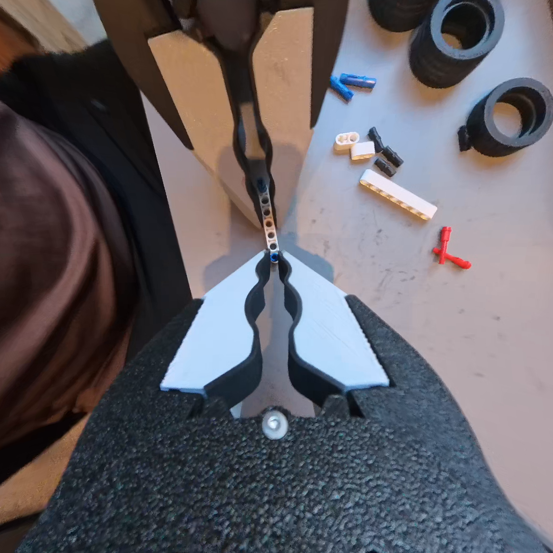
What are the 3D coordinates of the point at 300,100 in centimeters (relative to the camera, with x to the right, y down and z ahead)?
(1.1, -8.1, 10.6)

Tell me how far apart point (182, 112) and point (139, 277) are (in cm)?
20.8

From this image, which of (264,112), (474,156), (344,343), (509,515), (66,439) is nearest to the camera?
(509,515)

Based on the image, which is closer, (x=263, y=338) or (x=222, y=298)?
(x=222, y=298)

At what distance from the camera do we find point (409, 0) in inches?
5.41

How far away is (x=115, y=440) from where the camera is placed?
2.06 inches

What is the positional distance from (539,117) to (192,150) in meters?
0.212

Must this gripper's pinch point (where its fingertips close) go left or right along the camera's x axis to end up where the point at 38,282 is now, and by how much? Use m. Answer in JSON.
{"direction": "left", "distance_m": 0.186}

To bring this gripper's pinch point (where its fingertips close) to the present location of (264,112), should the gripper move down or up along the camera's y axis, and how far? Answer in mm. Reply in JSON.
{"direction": "up", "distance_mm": 63}

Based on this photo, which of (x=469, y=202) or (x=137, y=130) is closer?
(x=469, y=202)

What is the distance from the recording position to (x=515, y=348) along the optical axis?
0.539ft

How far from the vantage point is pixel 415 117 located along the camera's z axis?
160 mm

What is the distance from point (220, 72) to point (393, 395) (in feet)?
0.442

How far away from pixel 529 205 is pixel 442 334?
0.105 metres

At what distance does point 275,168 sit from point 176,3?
68mm

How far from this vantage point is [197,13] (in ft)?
0.316

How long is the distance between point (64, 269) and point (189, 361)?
0.201m

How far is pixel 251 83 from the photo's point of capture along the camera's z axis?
10.2cm

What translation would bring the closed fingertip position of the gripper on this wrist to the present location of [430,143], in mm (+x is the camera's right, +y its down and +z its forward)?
(107, -78, 8)

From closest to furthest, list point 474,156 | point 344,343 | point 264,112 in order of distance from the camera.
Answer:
point 344,343 < point 264,112 < point 474,156

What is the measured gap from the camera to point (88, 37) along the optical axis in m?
0.823

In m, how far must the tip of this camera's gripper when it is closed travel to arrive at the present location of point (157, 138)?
0.124

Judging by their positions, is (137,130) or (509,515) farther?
(137,130)

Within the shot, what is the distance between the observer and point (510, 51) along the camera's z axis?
0.506ft

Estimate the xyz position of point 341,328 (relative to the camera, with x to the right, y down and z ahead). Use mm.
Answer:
(23, 18, 82)

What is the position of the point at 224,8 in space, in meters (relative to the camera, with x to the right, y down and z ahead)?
(-0.021, -0.111, 0.096)

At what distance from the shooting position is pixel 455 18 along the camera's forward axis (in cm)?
14.5
